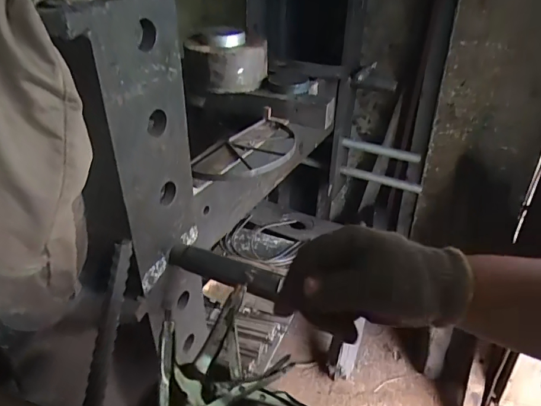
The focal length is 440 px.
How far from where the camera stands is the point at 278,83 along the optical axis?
2.756 feet

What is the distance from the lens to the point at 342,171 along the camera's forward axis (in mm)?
1327

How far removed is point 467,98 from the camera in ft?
4.091

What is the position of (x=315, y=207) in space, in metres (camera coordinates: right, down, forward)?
(0.161, 0.014, 1.547)

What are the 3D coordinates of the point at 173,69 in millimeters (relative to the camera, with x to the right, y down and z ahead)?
(-106, -146, 476)

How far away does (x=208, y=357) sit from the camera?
0.432m

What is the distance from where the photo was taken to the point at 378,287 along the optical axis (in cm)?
31.5

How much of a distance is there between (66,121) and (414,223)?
4.505 ft

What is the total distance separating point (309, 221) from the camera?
152.1 cm

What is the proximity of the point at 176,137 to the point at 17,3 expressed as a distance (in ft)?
0.768

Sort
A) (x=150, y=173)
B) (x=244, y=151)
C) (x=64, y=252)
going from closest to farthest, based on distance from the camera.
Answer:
(x=64, y=252)
(x=150, y=173)
(x=244, y=151)

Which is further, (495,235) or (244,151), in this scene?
(495,235)

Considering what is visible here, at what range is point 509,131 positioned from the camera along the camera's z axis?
1300 millimetres

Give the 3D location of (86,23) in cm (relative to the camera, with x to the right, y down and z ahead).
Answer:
(-15.4, -15.0, 36.5)

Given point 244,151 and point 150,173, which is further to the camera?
point 244,151

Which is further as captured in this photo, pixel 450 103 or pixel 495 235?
pixel 495 235

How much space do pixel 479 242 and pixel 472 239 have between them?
26mm

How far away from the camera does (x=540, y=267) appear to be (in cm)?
34.4

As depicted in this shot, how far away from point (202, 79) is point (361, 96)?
2.353ft

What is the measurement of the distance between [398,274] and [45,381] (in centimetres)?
46.3

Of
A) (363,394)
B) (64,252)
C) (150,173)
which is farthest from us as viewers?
(363,394)

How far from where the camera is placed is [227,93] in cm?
83.8

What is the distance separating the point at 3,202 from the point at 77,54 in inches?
5.48
